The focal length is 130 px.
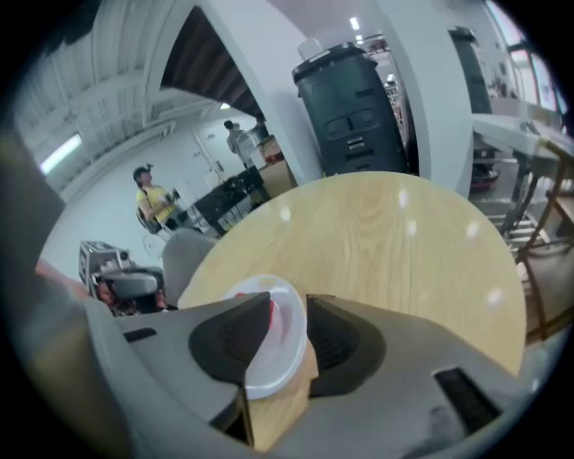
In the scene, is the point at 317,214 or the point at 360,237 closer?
the point at 360,237

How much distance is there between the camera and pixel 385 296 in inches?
4.08

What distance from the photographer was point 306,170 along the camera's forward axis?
3.179 ft

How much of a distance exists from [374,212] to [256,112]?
301.2cm

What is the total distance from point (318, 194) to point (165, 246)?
0.834m

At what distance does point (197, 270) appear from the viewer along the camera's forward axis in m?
0.308

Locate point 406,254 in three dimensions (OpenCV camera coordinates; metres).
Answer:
(0.132, 0.031, 0.122)

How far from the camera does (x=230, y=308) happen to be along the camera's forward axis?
0.065 meters

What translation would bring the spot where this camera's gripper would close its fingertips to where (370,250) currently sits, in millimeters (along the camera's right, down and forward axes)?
(108, -24, 43)

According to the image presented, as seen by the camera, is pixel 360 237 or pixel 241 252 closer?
pixel 360 237

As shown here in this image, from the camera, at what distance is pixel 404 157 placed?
0.655m

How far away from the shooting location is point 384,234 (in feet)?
0.514

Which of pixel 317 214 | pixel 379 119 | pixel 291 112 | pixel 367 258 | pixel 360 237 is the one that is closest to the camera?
pixel 367 258

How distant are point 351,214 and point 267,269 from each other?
16.6 centimetres

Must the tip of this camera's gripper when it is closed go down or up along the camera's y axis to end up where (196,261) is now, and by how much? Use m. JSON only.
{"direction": "down", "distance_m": 0.149}

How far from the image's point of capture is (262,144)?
1408 millimetres

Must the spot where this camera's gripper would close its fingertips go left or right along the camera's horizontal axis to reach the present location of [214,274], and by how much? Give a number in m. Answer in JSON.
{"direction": "left", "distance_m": 0.150}

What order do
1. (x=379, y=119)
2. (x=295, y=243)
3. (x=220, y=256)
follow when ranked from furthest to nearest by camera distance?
1. (x=379, y=119)
2. (x=220, y=256)
3. (x=295, y=243)

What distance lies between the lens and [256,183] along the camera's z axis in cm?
87.8

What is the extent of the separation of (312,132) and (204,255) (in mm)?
1272

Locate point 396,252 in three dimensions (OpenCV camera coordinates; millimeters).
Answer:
(125, 30, 130)

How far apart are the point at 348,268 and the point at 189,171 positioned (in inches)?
138.01

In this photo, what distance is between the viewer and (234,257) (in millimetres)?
278

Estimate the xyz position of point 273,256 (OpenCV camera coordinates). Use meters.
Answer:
(-0.026, 0.051, 0.225)

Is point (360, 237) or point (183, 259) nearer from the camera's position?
point (360, 237)

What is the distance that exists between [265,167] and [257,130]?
0.780 meters

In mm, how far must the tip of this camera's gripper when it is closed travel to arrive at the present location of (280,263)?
100
